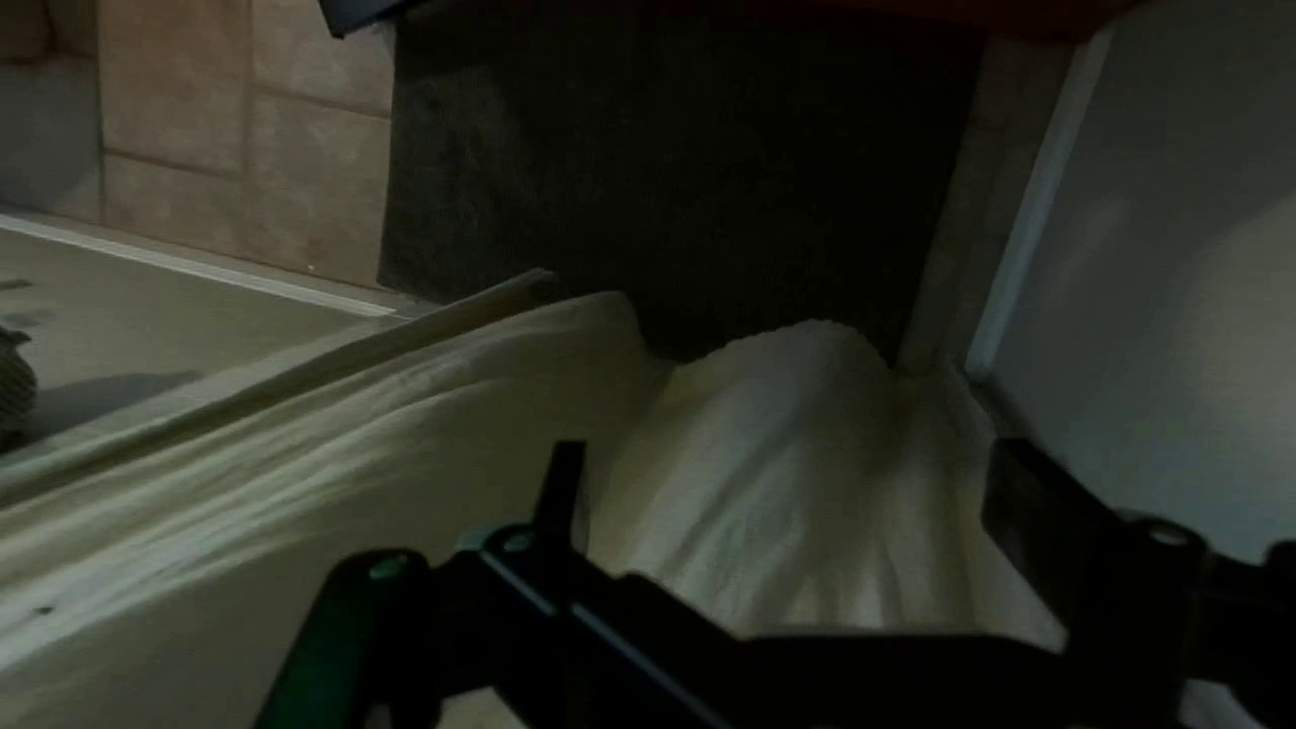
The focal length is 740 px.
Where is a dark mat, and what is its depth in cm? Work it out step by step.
Pixel: (658, 182)
Edge pixels: (392, 146), (940, 207)
Size in the image = sqrt((940 - 392)**2 + (207 - 146)**2) = 551 px
Physical size ~ 85.5 cm
Distance = focal length * physical size / size in the image = 740 * 85.5 / 551 = 114.8 cm
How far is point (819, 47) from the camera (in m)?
1.04
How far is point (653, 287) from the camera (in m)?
1.19
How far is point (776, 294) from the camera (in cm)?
115.8
